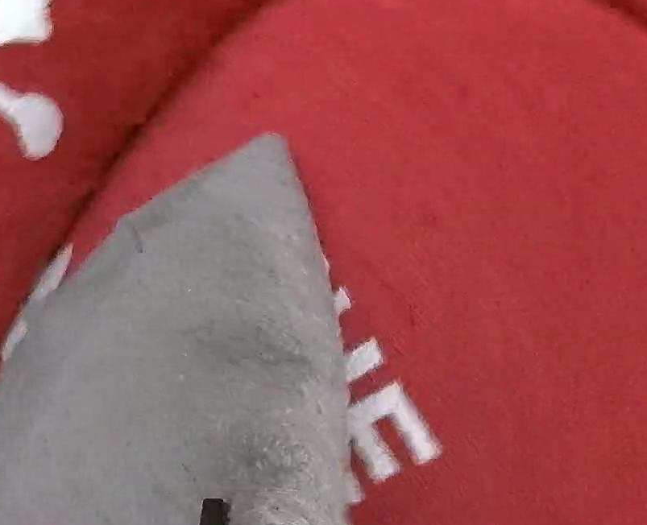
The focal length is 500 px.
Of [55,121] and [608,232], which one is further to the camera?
[55,121]

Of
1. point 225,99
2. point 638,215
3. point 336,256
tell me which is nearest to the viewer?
point 638,215

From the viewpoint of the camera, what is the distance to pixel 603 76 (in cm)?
15.5

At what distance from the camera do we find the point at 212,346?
0.176 meters

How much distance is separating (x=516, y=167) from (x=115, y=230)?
187 millimetres

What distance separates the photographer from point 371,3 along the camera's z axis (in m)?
0.221

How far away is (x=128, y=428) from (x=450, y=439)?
0.436 ft

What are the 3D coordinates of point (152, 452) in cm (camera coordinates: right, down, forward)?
(-6.7, 7.4, 17.7)

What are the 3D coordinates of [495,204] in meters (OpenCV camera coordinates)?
(0.057, -0.021, 0.157)

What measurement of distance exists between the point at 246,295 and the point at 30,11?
0.531 feet

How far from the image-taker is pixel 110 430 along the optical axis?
19.4cm

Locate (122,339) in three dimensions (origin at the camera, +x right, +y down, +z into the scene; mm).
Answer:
(-90, 33, 209)

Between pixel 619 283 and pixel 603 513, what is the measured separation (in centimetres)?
6.5

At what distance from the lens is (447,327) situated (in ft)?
0.490

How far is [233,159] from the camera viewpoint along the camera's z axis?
0.202 meters

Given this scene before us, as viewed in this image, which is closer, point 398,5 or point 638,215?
point 638,215

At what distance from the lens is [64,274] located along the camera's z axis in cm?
27.8

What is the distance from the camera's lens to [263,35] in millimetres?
247

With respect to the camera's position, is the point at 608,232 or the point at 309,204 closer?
the point at 608,232

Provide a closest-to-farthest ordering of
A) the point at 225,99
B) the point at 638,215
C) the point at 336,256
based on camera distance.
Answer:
1. the point at 638,215
2. the point at 336,256
3. the point at 225,99

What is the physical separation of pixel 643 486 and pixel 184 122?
0.835 feet

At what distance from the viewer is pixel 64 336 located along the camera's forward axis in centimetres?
24.1

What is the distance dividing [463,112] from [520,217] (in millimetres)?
48
